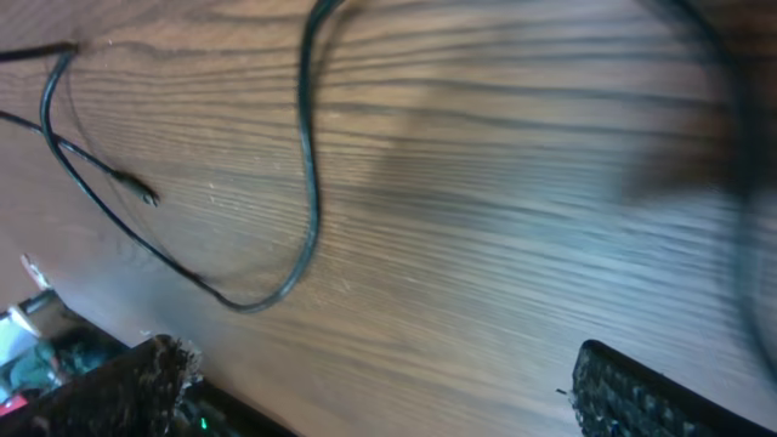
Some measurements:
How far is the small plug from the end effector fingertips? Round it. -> 26cm.
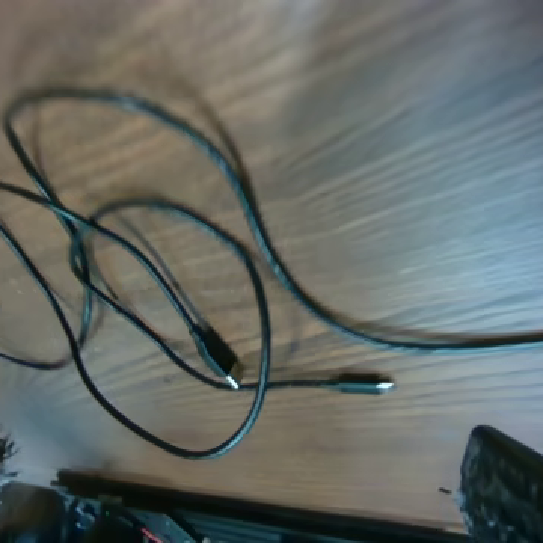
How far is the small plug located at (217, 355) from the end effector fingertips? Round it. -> 22cm.
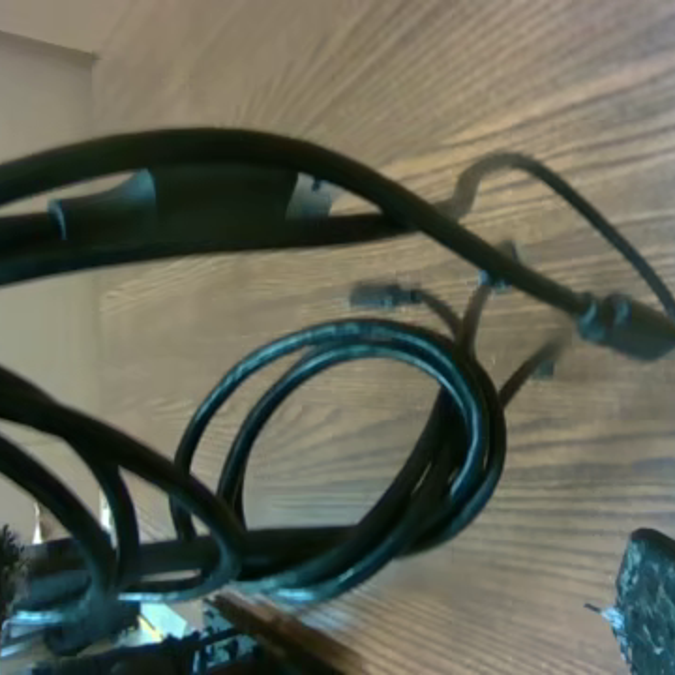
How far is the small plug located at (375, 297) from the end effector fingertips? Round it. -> 34cm.
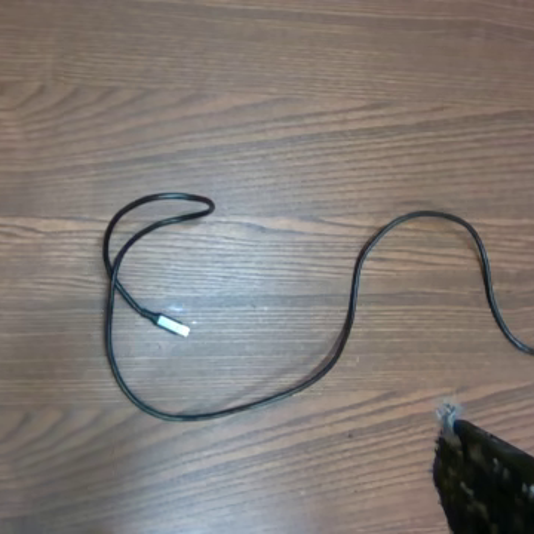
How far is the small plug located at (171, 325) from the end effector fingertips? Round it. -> 32cm.
